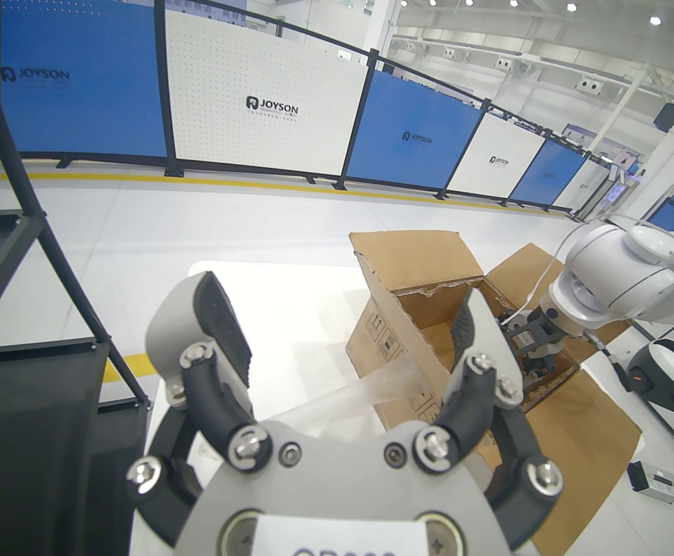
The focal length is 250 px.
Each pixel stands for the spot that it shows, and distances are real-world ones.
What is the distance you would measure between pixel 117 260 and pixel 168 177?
3.334 ft

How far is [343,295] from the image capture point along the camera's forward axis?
2.011 ft

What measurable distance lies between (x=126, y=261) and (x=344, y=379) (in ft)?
4.644

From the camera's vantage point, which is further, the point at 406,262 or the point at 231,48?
the point at 231,48

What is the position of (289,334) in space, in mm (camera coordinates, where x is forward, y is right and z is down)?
(496, -103, 110)

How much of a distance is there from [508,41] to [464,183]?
11.907 ft

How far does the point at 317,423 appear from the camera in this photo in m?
0.378

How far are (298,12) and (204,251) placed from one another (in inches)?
103.24

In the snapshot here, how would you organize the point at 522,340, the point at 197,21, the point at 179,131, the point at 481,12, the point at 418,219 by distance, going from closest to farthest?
the point at 522,340
the point at 197,21
the point at 179,131
the point at 418,219
the point at 481,12

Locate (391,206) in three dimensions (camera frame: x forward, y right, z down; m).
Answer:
(2.629, 0.513, -0.753)

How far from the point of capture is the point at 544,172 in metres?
3.510

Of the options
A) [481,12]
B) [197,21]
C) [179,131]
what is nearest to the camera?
[197,21]

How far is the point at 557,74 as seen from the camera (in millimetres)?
4393

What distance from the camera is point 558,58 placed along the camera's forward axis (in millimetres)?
4260

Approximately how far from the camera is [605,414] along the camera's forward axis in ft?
1.108

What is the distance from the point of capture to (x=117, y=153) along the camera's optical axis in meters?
1.763

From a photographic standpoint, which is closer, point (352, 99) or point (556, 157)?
point (352, 99)

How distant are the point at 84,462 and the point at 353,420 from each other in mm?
508

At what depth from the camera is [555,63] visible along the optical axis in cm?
429.1

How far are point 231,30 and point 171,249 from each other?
1484 mm

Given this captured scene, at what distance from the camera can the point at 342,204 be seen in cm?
237.8

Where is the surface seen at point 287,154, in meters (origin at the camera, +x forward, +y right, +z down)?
(2.247, -0.499, -1.122)
